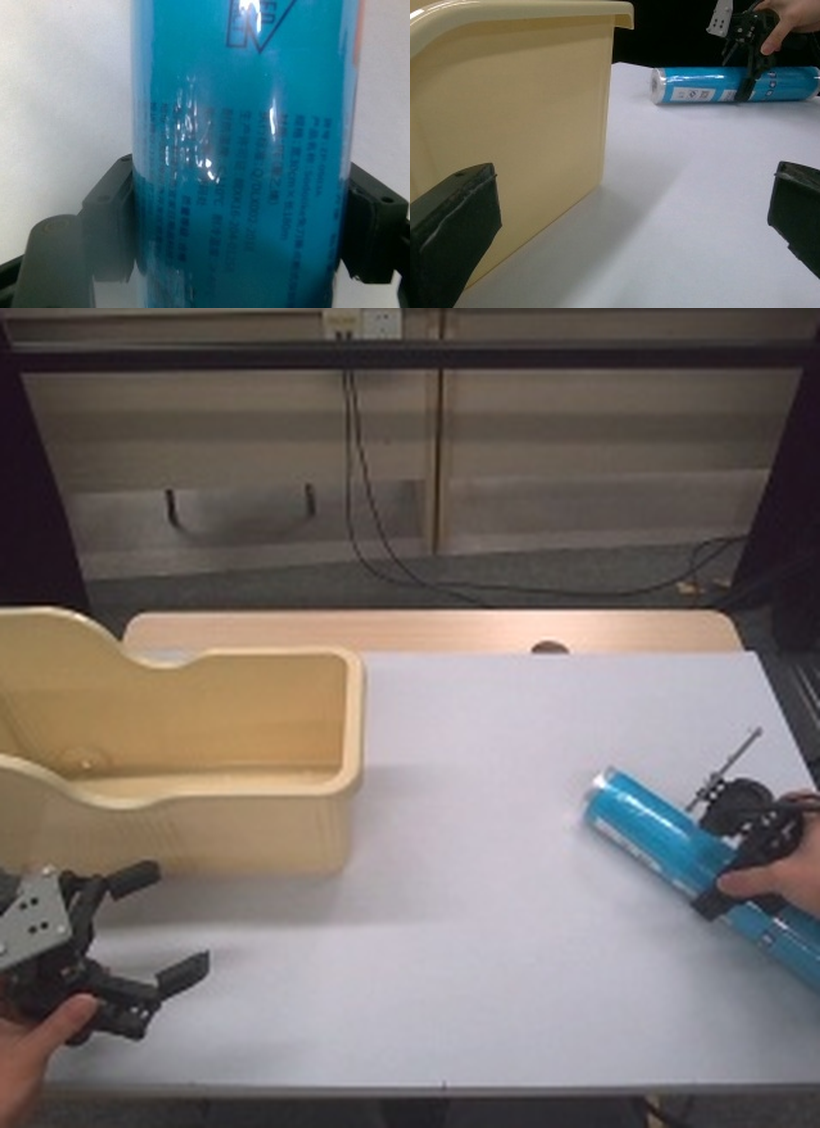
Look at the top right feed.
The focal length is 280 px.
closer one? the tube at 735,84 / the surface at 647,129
the surface at 647,129
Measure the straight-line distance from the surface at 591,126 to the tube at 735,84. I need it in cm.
34.0 cm
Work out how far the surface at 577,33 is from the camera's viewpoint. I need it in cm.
17.2 cm
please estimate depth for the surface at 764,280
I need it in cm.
18.3 cm
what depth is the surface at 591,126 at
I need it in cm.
22.0 cm
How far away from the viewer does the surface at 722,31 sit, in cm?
44.8 cm
